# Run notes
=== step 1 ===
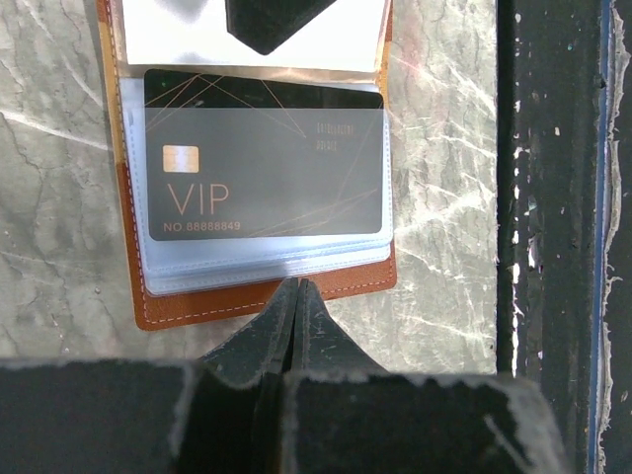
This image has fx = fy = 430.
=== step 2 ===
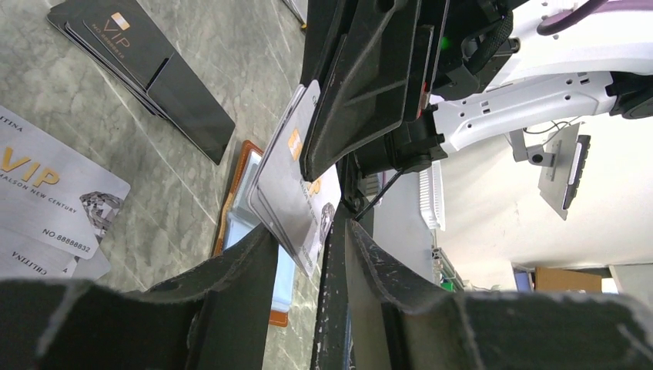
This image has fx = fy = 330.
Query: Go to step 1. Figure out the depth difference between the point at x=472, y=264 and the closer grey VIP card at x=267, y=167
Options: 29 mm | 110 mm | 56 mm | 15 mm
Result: 56 mm
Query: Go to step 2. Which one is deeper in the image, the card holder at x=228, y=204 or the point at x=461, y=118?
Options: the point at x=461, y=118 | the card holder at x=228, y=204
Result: the point at x=461, y=118
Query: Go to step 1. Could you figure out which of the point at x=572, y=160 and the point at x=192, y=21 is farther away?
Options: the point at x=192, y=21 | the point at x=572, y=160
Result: the point at x=572, y=160
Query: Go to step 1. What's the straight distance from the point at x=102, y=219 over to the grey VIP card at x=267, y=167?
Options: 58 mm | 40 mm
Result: 58 mm
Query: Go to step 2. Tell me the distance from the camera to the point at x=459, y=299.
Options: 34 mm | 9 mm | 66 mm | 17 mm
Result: 34 mm
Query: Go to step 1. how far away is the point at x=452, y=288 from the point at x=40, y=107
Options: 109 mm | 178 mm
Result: 178 mm
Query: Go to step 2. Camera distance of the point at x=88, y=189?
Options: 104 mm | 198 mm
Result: 198 mm
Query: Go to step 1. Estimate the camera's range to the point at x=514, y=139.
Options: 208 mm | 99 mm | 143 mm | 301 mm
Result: 208 mm
